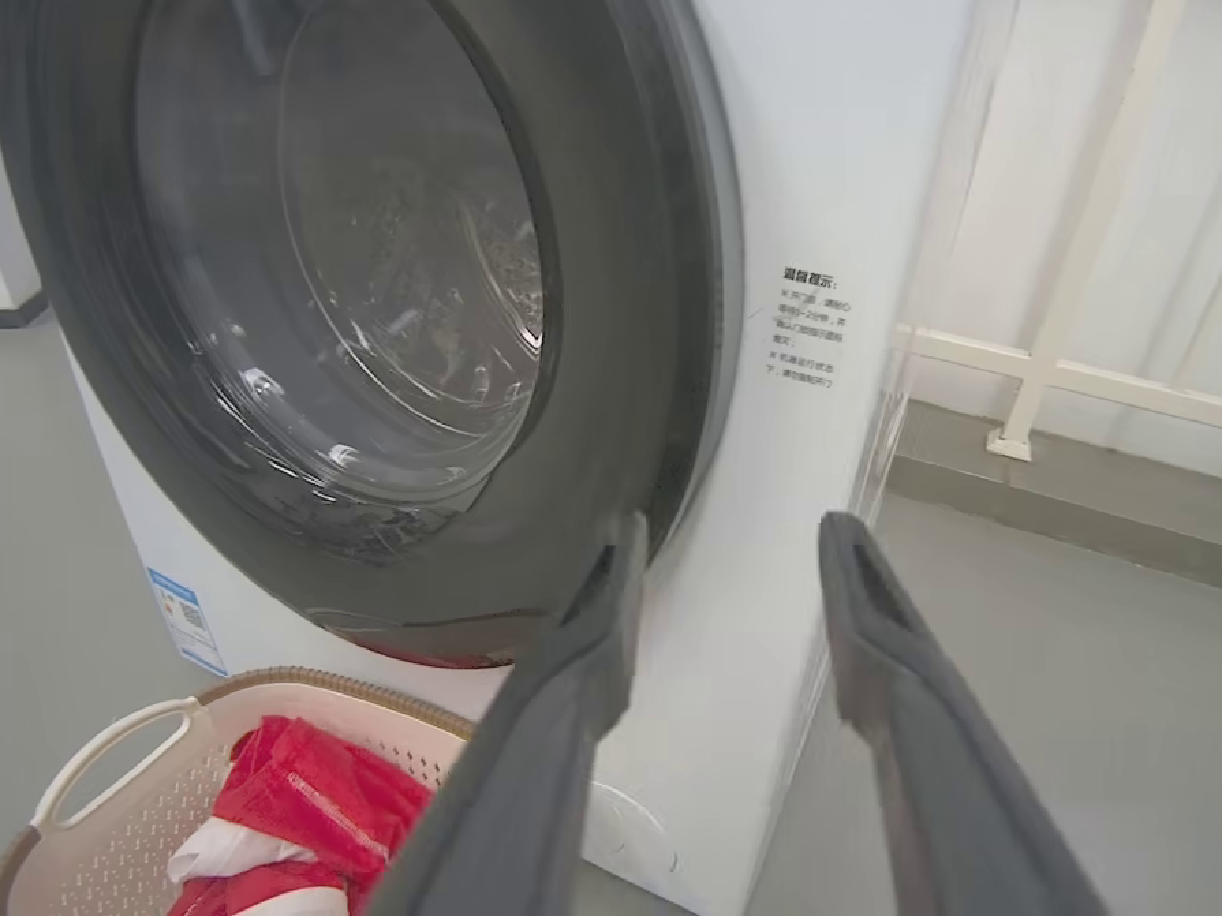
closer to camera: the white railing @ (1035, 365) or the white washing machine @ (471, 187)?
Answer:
That would be the white washing machine.
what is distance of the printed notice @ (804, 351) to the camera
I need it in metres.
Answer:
0.286 metres.
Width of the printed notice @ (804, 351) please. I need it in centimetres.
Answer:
That'd be about 3.0 centimetres.
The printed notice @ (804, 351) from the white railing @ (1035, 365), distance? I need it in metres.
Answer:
Straight line: 0.961 metres.
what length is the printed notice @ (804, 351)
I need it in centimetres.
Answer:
4.7 centimetres, roughly.
